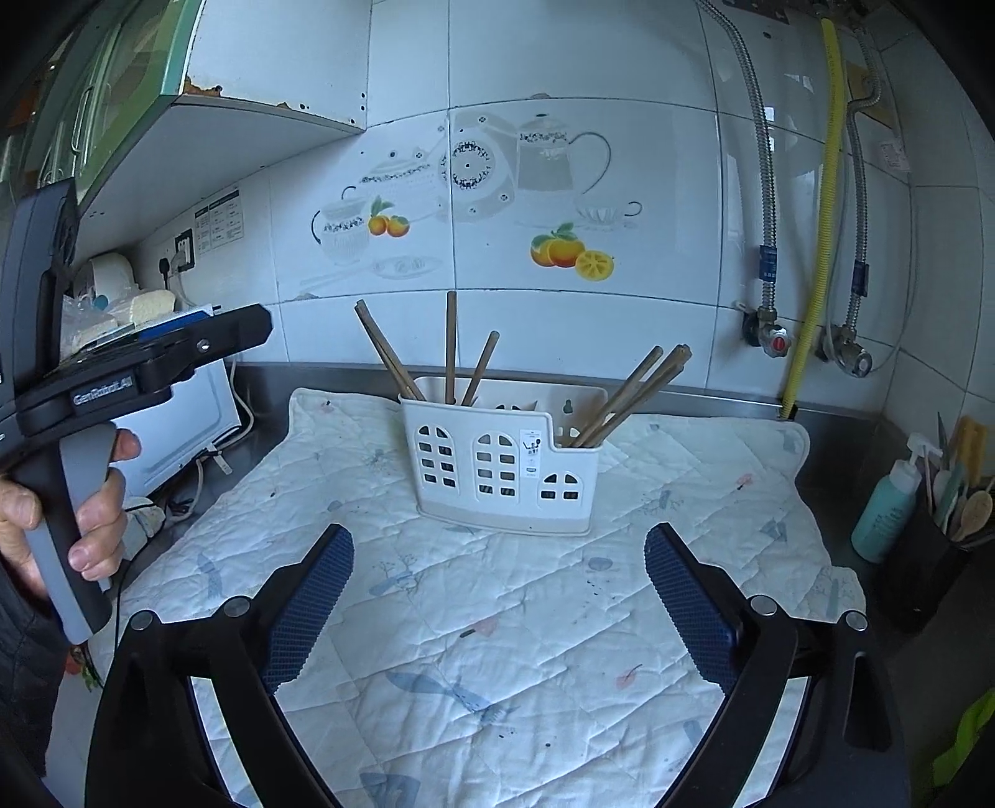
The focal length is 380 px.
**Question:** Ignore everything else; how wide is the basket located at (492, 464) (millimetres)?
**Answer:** 187 millimetres

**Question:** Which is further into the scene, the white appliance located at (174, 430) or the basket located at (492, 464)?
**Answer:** The white appliance

